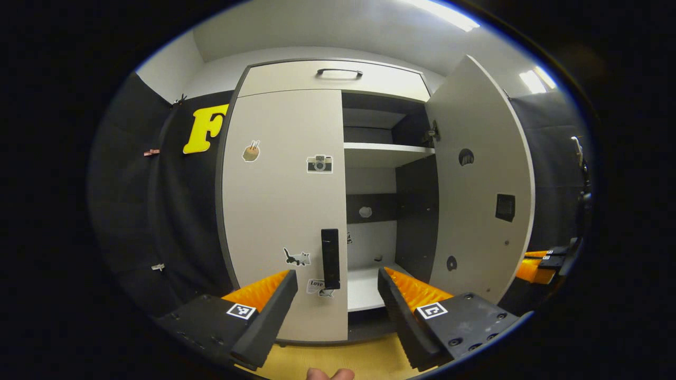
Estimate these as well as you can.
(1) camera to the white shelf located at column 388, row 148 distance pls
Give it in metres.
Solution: 0.393 m
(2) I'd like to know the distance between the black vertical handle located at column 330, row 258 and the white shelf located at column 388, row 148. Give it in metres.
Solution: 0.309 m
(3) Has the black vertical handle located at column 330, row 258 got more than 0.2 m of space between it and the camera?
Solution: yes
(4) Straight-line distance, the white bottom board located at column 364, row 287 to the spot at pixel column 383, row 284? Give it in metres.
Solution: 0.441 m
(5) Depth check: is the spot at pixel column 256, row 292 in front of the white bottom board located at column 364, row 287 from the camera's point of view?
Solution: yes
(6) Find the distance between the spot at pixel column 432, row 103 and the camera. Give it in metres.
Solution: 0.351 m
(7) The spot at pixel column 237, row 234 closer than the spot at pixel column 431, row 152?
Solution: yes
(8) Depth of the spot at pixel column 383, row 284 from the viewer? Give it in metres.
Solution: 0.123 m
